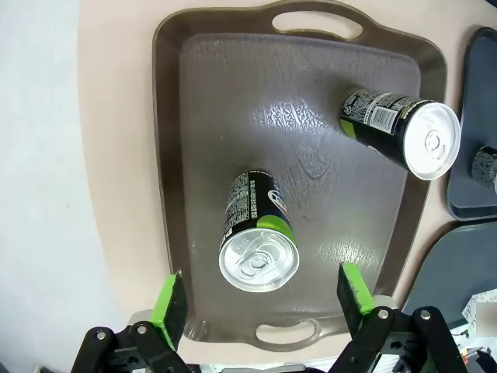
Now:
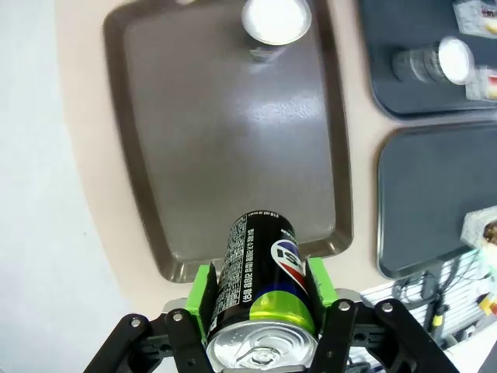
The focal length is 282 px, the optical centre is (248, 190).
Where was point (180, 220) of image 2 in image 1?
[214, 284]
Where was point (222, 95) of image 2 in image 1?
[302, 164]
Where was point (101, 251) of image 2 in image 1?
[110, 293]
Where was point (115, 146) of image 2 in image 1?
[149, 193]
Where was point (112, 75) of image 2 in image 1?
[163, 107]
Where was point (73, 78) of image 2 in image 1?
[101, 90]
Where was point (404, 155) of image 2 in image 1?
[447, 246]
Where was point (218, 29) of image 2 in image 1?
[320, 79]
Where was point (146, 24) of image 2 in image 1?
[224, 41]
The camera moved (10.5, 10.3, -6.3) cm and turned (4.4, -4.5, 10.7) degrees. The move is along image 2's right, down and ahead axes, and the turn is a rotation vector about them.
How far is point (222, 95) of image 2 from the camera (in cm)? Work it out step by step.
Match in image 1: (302, 164)
Lens distortion: small
Corrected for the turn = (302, 164) rotated by (-4.4, 4.5, -10.7) degrees = (321, 174)
Parallax in x = 321 - 222 = 99 px
Pixels from centre = 321 - 248 = 73 px
Depth = (focal length * move right - pixels from centre * move ahead) / parallax = (282 * 10.5 - 73 * (-6.3)) / 99 = (2961 - (-459.9)) / 99 = 3420.9 / 99 = 34.6 cm
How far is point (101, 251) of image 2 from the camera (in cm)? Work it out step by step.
Match in image 1: (110, 293)
Lens distortion: too large to triangulate
Depth by eye: about 40.6 cm
